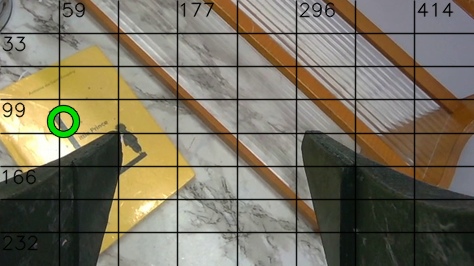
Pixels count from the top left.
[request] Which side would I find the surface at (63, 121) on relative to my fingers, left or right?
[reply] Left.
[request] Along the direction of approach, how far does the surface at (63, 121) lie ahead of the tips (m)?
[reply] Approximately 0.135 m.
